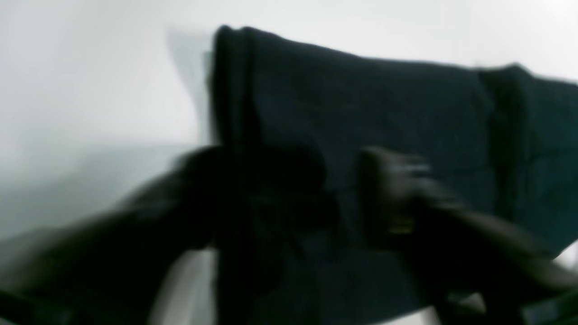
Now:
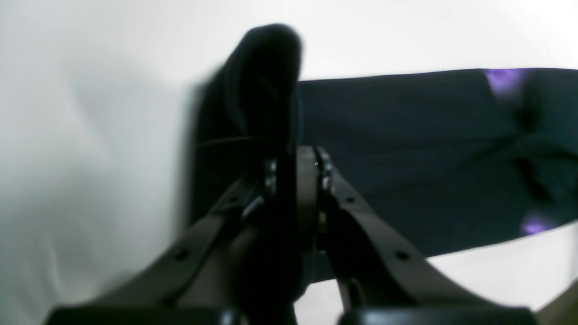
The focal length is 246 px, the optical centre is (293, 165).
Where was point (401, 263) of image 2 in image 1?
on the gripper
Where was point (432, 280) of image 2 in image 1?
on the gripper
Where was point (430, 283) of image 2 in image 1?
on the gripper
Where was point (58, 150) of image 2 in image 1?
out of view
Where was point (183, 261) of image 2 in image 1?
on the gripper
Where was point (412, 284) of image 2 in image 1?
on the gripper
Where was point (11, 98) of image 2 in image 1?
out of view
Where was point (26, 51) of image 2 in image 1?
out of view
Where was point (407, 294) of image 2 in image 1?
on the gripper
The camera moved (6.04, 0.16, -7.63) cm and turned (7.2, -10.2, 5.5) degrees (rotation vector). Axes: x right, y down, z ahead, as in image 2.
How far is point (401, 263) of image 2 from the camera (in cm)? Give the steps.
Same point in image 1: it moves with the camera, so can't triangulate
Depth by eye: about 5.8 cm
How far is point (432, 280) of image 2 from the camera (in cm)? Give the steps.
Same point in image 1: it moves with the camera, so can't triangulate
Depth by eye: about 5.4 cm
